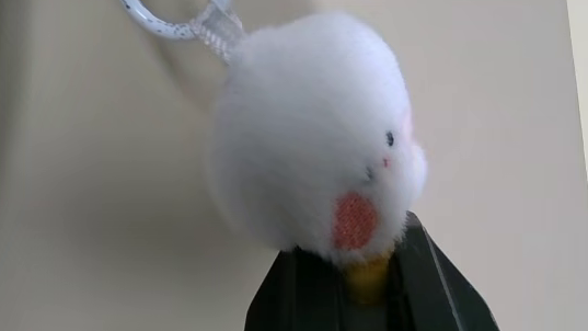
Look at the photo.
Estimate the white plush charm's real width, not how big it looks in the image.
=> around 3.6 centimetres
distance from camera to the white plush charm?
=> around 6.5 centimetres
